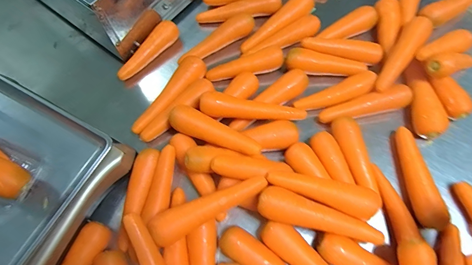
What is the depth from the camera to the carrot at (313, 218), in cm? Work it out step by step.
Opposite edges: (258, 198), (384, 240)
Physical size across the line of sight ≈ 19.7 cm
Size in pixels = √((384 - 258)² + (240 - 198)²) = 133 px
Focal length ≈ 310 px
Distance from the camera = focal length × physical size / size in pixels = 310 × 19.7 / 133 = 45.9 cm
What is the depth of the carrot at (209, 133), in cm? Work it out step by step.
Opposite edges: (169, 114), (261, 148)
Physical size across the line of sight ≈ 16.9 cm
Size in pixels = √((261 - 169)² + (148 - 114)²) = 98 px
Distance from the camera = focal length × physical size / size in pixels = 310 × 16.9 / 98 = 53.5 cm
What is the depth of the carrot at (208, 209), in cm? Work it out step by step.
Opposite edges: (153, 240), (261, 176)
Physical size across the line of sight ≈ 19.3 cm
Size in pixels = √((261 - 153)² + (240 - 176)²) = 126 px
Distance from the camera = focal length × physical size / size in pixels = 310 × 19.3 / 126 = 47.5 cm
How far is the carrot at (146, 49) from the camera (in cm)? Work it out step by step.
Opposite edges: (120, 79), (175, 24)
Physical size across the line of sight ≈ 16.2 cm
Size in pixels = √((175 - 120)² + (79 - 24)²) = 78 px
Distance from the camera = focal length × physical size / size in pixels = 310 × 16.2 / 78 = 64.4 cm
